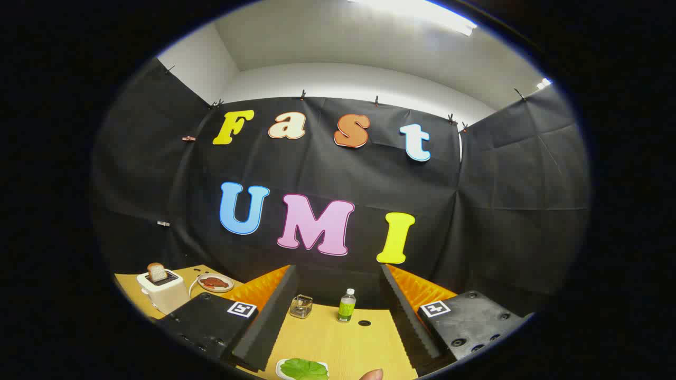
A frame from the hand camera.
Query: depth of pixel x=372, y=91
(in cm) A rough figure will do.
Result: 105 cm.
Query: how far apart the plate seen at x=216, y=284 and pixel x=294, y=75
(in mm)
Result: 1785 mm.
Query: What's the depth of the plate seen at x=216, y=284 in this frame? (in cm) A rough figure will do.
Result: 59 cm.
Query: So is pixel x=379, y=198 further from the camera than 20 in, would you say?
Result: Yep.
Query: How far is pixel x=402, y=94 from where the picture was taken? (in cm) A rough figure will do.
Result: 105 cm.
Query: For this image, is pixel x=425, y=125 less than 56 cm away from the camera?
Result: Nope.
